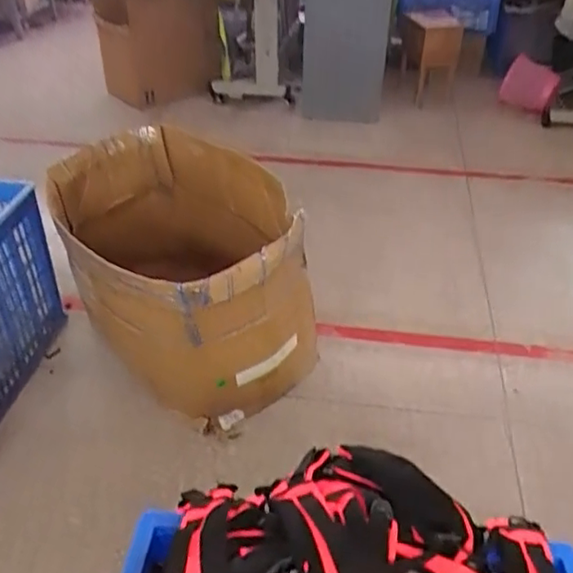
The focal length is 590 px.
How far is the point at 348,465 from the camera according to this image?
35.97 inches

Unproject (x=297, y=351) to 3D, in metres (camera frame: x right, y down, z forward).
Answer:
(0.030, 0.177, 1.616)

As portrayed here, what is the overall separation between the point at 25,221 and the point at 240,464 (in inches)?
33.21

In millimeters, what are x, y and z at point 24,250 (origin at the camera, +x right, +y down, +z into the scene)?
(-698, -95, 1583)

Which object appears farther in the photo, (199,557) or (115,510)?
(115,510)

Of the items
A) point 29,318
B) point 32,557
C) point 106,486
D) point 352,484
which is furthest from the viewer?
point 29,318

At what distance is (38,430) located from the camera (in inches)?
61.96

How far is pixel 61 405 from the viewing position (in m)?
1.635

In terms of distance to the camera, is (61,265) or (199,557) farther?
(61,265)

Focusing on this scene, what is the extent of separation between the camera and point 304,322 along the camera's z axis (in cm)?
159.8

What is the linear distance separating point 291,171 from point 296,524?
1.881 m

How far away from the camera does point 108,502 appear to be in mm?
1432

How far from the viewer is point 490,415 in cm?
158.4

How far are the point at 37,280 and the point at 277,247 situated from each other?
731 mm

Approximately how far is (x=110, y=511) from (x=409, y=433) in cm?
77.6

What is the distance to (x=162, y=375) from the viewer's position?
1.499 meters

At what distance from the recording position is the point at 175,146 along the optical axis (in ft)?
5.477

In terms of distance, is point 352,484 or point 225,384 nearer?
point 352,484

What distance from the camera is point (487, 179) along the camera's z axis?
2492 mm

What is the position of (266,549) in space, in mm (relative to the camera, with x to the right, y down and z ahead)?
(-26, 343, 773)

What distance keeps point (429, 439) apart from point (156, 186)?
1.026 meters

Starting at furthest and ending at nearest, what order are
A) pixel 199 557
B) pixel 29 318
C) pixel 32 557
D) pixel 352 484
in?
pixel 29 318, pixel 32 557, pixel 352 484, pixel 199 557

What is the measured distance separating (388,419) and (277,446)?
313mm
